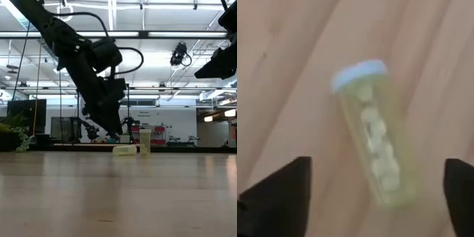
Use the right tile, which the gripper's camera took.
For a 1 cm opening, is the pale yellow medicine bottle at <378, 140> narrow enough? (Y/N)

N.

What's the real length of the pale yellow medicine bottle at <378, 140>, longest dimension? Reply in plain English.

Maybe 7.0 cm.

